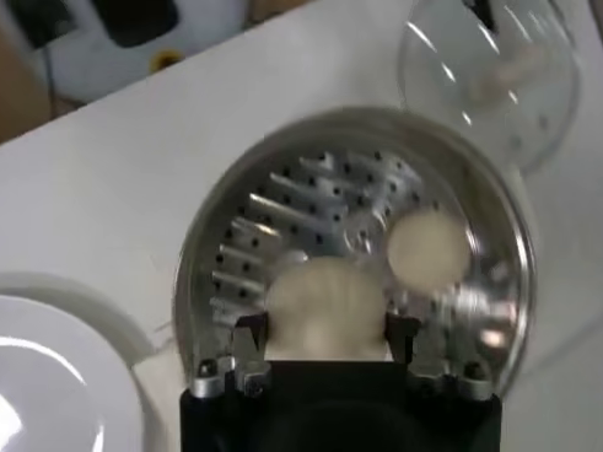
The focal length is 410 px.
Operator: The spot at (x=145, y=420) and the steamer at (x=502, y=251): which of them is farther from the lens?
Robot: the spot at (x=145, y=420)
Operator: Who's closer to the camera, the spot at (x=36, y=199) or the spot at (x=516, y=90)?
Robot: the spot at (x=36, y=199)
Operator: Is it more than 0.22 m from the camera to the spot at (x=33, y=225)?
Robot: yes
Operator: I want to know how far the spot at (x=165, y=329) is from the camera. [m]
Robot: 0.485 m
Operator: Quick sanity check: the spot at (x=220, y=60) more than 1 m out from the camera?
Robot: no
